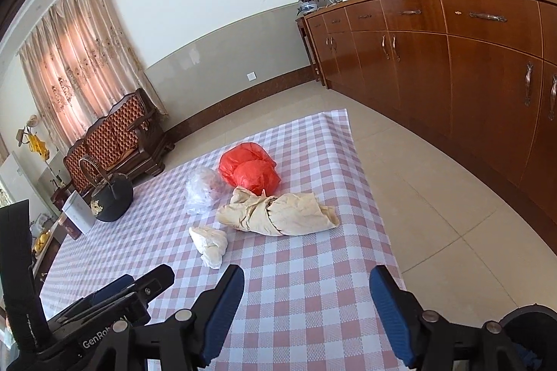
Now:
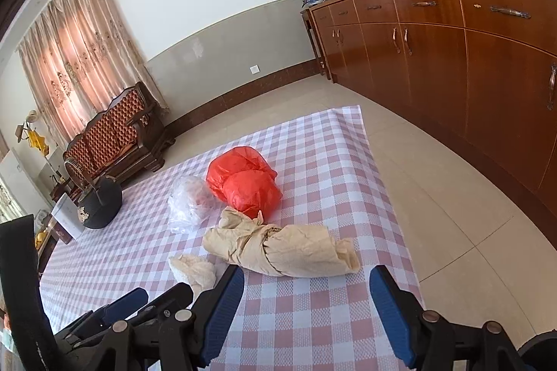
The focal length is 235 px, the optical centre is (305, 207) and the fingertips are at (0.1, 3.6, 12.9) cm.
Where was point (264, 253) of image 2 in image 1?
[268, 216]
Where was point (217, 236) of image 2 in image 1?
[230, 209]
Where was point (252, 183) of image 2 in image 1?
[256, 170]
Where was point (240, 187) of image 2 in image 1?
[247, 172]
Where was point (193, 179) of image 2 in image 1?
[206, 170]
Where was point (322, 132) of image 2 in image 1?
[313, 131]
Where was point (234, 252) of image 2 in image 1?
[244, 218]
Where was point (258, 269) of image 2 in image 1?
[262, 230]
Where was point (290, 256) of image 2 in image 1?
[286, 212]
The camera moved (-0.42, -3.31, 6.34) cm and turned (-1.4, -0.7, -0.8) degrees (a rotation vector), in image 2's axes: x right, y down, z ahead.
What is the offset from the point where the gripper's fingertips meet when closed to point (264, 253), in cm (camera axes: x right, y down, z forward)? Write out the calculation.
Same point in image 1: (268, 216)
Lens distortion: small
Without the rotation = (268, 216) rotated by (1.4, 0.7, 0.8) degrees = (271, 210)
Shift in y = 210 - 253 = -43 px
Pixels from centre = 210 - 207 = 3 px
Depth = (focal length × move down - pixels from centre × move ahead) / shift = (235 × (-3.31) - 3 × 6.34) / (-43) = (-777.85 - 19.02) / (-43) = -796.87 / (-43) = 18.5 cm
Right of the camera ≈ -3.3 cm
Down from the camera ≈ 3.8 cm
Offset = (right, down, depth) - fingertips = (-3.3, 3.8, 18.5) - (0.1, 3.6, 12.9) = (-3.4, 0.2, 5.6) cm
Would closing now pinch that exact spot? no
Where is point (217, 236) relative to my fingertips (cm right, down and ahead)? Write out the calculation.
Same point in image 1: (230, 209)
Lens distortion: small
Without the rotation = (230, 209) rotated by (1.4, 0.7, 0.8) degrees = (233, 202)
Shift in y = 202 - 236 = -34 px
Pixels from centre = 202 - 207 = -5 px
Depth = (focal length × move down - pixels from centre × move ahead) / shift = (235 × (-3.31) - (-5) × 6.34) / (-34) = (-777.85 - (-31.7)) / (-34) = -746.15 / (-34) = 21.9 cm
Right of the camera ≈ -8.7 cm
Down from the camera ≈ 2.8 cm
Offset = (right, down, depth) - fingertips = (-8.7, 2.8, 21.9) - (0.1, 3.6, 12.9) = (-8.8, -0.8, 9.0) cm
Would closing now pinch that exact spot? no
